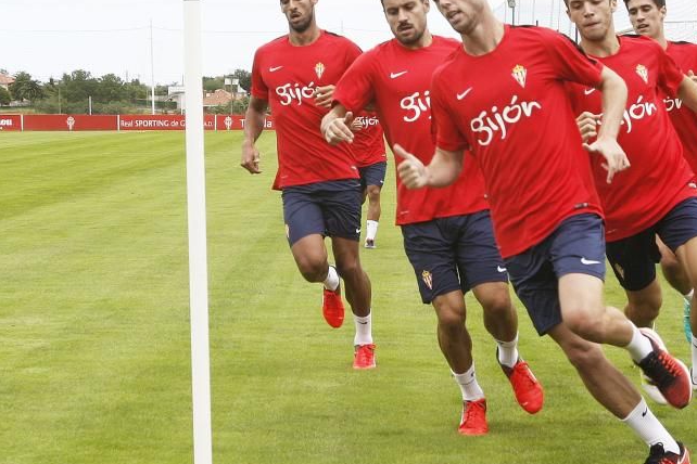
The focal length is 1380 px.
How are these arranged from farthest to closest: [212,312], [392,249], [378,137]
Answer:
1. [392,249]
2. [378,137]
3. [212,312]

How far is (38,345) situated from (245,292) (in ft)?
11.0

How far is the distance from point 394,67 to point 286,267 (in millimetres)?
7406

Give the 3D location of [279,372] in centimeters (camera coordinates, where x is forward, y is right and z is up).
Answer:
(884, -44, -90)

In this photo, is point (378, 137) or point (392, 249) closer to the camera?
point (378, 137)

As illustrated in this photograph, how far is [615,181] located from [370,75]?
153 cm

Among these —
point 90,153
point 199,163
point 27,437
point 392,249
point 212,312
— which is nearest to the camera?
point 199,163

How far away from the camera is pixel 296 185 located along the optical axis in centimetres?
944

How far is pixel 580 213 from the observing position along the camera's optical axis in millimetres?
5957

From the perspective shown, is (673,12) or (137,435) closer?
(137,435)

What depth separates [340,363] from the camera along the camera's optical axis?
30.2 feet

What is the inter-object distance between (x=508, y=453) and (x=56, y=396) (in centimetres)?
276

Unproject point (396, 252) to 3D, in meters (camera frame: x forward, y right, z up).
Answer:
(16.77, 0.59, -0.24)

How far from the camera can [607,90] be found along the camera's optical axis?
6060mm

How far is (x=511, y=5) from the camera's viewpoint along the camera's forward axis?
50.0m

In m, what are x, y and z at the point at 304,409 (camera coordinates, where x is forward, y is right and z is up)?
(7.66, -0.24, -0.98)

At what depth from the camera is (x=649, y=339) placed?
6300 millimetres

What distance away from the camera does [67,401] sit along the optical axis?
7752mm

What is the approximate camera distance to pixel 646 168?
22.9ft

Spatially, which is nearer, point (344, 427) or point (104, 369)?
point (344, 427)

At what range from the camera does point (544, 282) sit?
6104 mm

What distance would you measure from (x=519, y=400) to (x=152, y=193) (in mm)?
19922

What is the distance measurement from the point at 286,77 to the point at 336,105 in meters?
1.83
